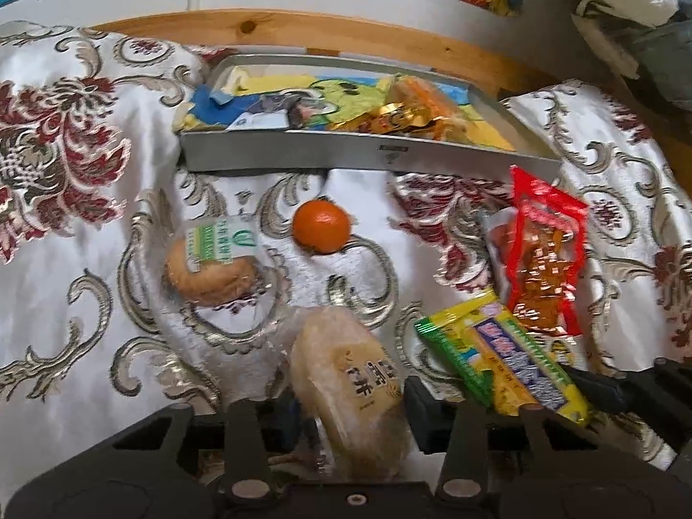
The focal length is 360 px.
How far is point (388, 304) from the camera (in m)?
0.208
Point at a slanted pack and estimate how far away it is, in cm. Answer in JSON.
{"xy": [497, 361], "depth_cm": 18.4}
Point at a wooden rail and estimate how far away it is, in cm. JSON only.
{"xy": [352, 33], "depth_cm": 39.4}
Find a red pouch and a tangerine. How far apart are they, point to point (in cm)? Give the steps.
Red pouch: at (543, 255), depth ≈ 24.0 cm
Tangerine: at (321, 226), depth ≈ 20.9 cm
Difference across the image ≈ 15.9 cm
Depth difference = 24.0 - 20.9 = 3.1 cm
Straight-line distance = √(difference across the image² + depth difference²) = √(15.9² + 3.1²) = 16.2 cm
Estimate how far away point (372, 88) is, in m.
0.423
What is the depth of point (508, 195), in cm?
29.4
